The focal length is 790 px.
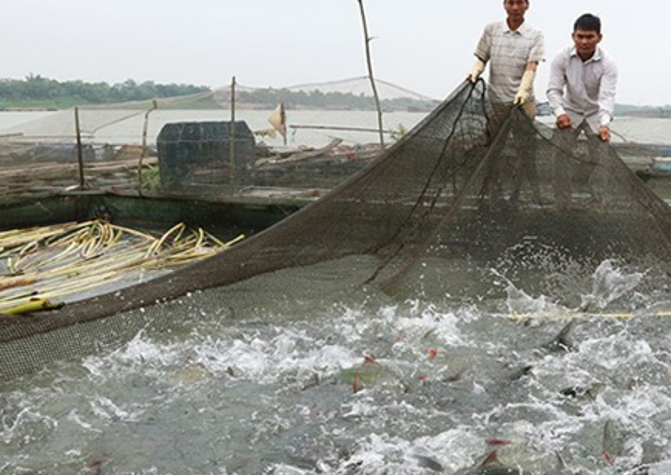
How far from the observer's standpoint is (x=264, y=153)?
341 inches

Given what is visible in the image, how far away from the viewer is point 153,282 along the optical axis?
14.0 ft

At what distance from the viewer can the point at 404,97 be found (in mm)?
8968

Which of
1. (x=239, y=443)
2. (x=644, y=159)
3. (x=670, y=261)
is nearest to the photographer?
(x=239, y=443)

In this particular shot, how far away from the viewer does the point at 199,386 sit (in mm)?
4187

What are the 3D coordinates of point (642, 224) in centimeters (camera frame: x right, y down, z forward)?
(203, -9, 516)

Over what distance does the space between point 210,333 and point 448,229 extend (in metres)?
1.76

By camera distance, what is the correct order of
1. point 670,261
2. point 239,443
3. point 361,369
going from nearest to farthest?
point 239,443 < point 361,369 < point 670,261

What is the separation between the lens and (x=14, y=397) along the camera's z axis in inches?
152

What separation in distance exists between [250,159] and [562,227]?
12.6ft

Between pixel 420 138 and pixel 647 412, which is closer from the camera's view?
pixel 647 412

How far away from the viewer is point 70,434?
145 inches

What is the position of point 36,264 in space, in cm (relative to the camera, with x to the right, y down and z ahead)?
(-254, 23, 687)

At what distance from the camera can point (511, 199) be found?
17.7 ft

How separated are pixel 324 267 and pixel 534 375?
5.31ft

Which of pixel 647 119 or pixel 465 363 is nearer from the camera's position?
pixel 465 363

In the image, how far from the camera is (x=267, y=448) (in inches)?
139

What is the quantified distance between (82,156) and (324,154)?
2.73 m

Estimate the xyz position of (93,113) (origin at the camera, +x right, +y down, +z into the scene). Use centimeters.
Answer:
(-259, -133, 868)

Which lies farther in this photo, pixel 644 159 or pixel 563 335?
pixel 644 159

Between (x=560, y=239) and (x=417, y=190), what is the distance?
41.4 inches

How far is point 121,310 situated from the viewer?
13.7ft

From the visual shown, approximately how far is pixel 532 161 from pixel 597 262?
0.82 metres
